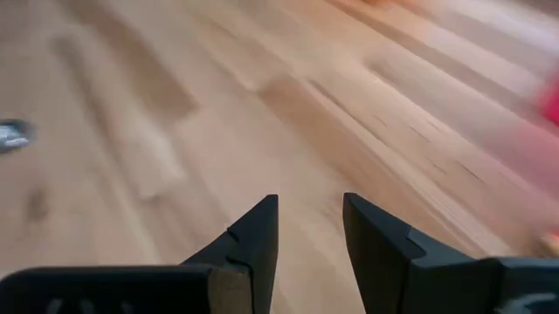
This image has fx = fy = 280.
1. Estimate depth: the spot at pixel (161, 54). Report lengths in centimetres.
30.2 cm
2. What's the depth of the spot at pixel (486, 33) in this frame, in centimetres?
25.6 cm
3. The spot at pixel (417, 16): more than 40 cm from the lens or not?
no
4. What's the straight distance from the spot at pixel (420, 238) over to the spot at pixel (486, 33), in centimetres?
27.5 cm
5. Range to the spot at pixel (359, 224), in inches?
3.4 in
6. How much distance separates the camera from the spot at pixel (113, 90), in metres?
0.284 m
